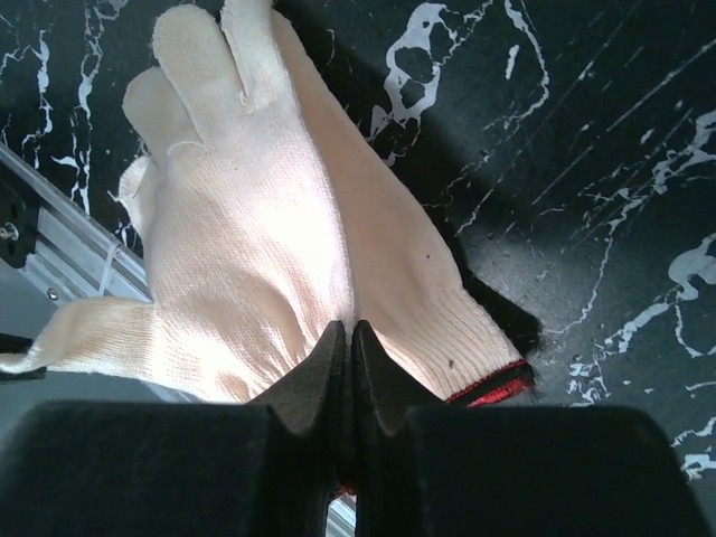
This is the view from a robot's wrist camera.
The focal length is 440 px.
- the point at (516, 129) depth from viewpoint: 16.1 centimetres.
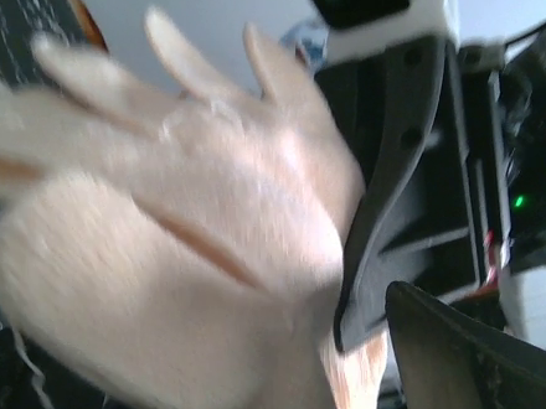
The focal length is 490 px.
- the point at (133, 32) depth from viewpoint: 71.9 centimetres.
